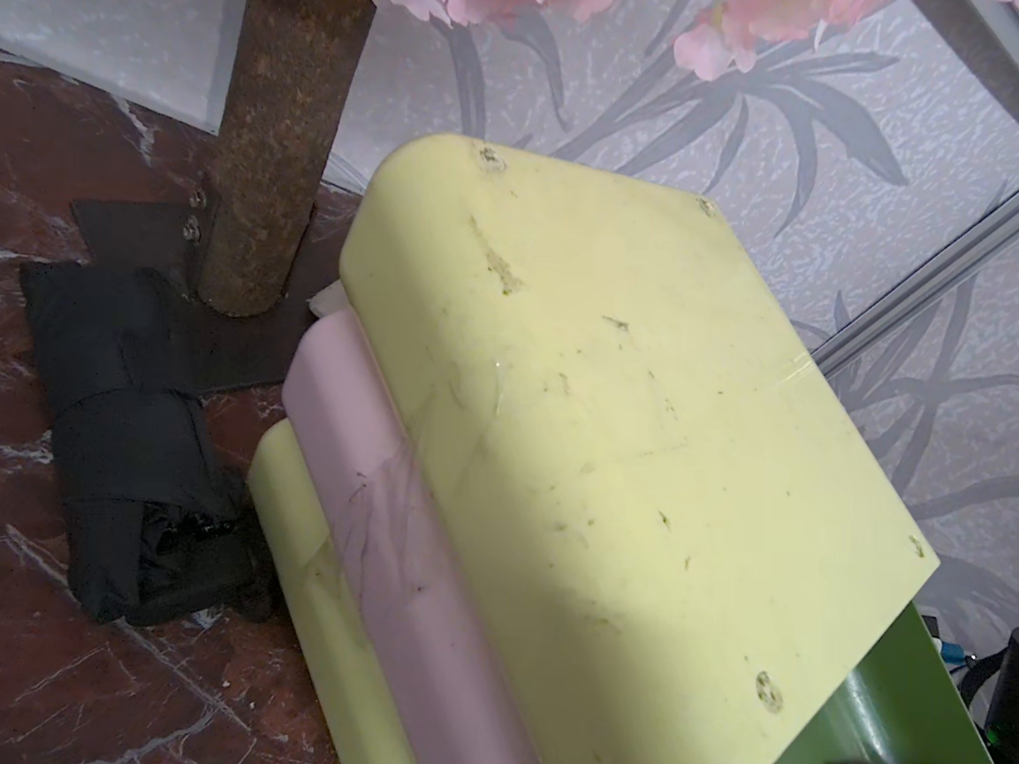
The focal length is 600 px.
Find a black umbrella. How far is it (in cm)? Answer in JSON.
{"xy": [136, 463], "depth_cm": 26.3}
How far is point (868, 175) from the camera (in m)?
0.660
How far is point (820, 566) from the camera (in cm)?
19.2
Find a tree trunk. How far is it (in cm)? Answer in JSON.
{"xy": [276, 132], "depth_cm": 29.3}
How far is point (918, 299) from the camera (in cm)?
79.6
